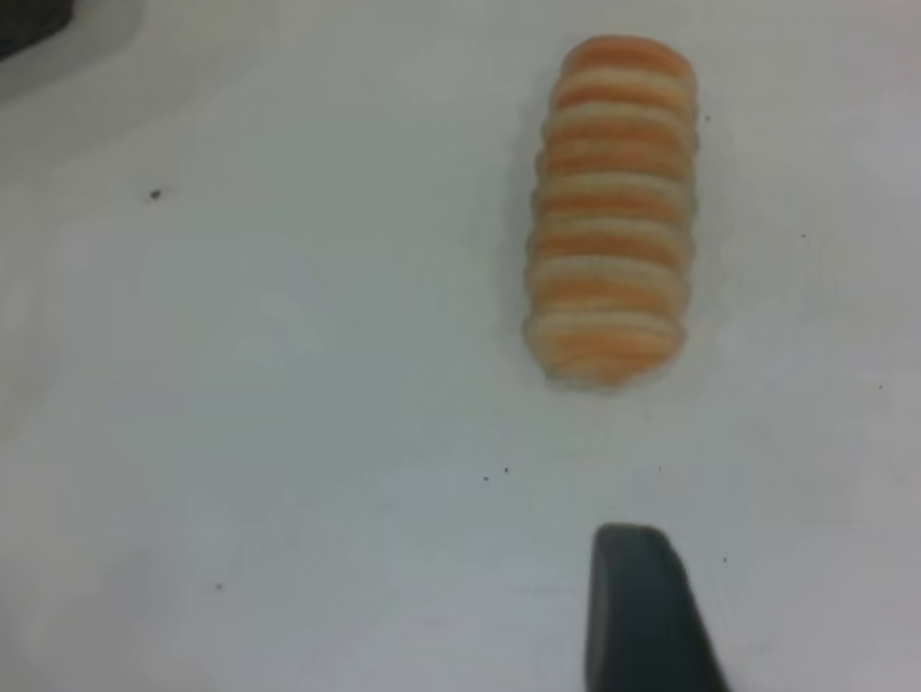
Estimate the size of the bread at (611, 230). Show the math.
Real size ~ 14.2 cm
Edge pixels: (598, 381), (629, 36)
Size in the image = sqrt((629 - 598)**2 + (381 - 36)**2) = 346 px
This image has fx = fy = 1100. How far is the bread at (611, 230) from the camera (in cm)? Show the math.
Distance = focal length * real size / size in the image = 1100 * 14.2 / 346 = 45.1 cm
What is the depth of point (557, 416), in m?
0.439
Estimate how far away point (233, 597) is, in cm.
42.6
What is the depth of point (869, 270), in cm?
44.8
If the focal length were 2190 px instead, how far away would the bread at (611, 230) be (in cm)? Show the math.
Distance = focal length * real size / size in the image = 2190 * 14.2 / 346 = 89.9 cm
